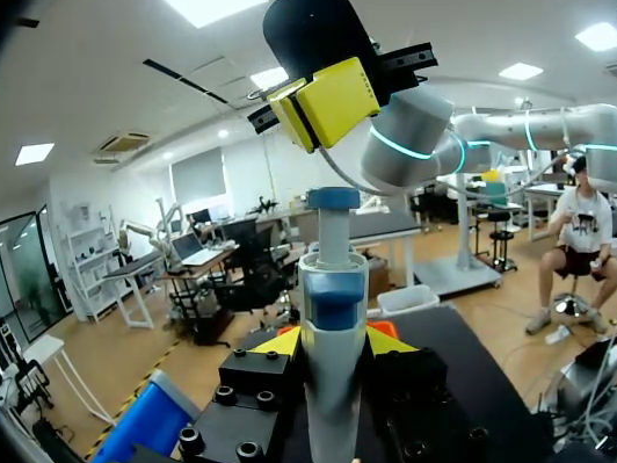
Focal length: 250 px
Say whether the surface at (193, 377) is located less than 1m from the camera that shot this. (Y/N)
N.
Give me the depth of the surface at (249, 315). A rough figure will do.
Roughly 2.5m.
How far into the scene is the surface at (262, 246), counting from the camera? A rough figure will do.
Roughly 2.1m.
How far off is the surface at (524, 237) from whoever took this picture? A rough figure will do.
Roughly 2.7m.
